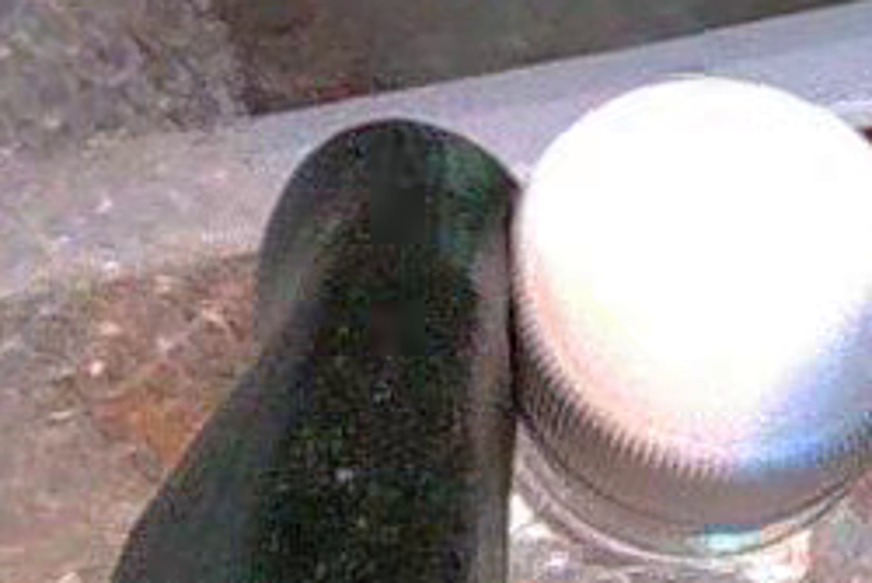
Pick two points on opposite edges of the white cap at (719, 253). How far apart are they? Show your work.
Physical span ≈ 2.9 cm
Edges: (715, 81), (726, 524)
Span in the image = sqrt((726 - 715)^2 + (524 - 81)^2) = 443 px
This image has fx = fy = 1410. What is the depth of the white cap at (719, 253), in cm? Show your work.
Distance = focal length * physical span / span in the image = 1410 * 2.9 / 443 = 9.2 cm
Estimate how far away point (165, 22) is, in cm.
21.3
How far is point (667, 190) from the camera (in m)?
0.090
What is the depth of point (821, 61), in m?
0.323
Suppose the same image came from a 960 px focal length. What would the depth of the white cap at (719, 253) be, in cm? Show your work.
Distance = focal length * physical span / span in the image = 960 * 2.9 / 443 = 6.3 cm
